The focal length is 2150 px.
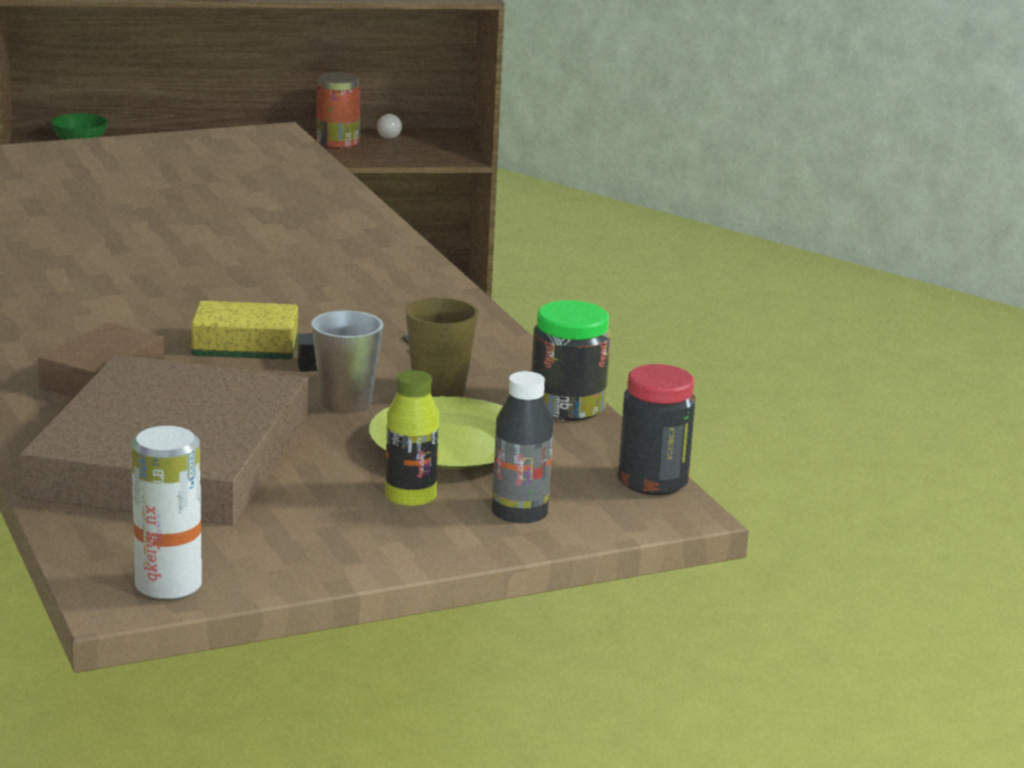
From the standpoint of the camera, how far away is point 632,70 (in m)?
5.138

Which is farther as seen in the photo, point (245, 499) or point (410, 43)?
point (410, 43)

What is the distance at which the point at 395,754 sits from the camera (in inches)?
118.13

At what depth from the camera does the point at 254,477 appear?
1896 millimetres

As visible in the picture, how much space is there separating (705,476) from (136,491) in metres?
2.270

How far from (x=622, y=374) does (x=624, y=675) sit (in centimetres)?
115.0

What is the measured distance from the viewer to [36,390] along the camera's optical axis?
2.087m

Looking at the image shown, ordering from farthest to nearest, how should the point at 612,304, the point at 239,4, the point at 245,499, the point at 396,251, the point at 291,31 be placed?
1. the point at 612,304
2. the point at 291,31
3. the point at 239,4
4. the point at 396,251
5. the point at 245,499

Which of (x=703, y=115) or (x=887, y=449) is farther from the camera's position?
(x=703, y=115)

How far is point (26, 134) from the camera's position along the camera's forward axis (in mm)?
3669

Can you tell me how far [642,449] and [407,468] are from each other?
21.1cm

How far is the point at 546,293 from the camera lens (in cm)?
466.8

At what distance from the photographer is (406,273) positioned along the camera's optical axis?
242.8 cm

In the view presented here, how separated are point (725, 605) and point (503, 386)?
137.8 centimetres

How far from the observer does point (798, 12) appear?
482.7cm

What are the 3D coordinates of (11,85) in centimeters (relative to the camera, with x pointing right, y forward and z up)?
(-85.4, 366.4, 50.9)

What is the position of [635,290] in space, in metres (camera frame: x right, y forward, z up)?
(0.271, 4.710, 0.205)
